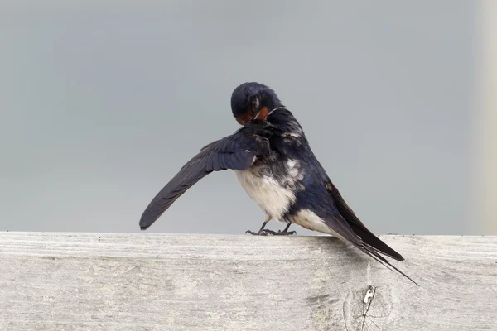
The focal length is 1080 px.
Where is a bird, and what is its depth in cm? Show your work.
Position in the image: (273, 174)
Endpoints: (214, 141), (415, 283)
Apparent size = sqrt((415 - 214)^2 + (283 - 141)^2) = 246 px
Real size ≈ 14.7 cm
Depth = focal length * real size / apparent size = 1080 * 14.7 / 246 = 64.5 cm
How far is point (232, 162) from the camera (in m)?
0.612
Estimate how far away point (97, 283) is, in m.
0.528
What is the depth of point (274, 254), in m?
0.537
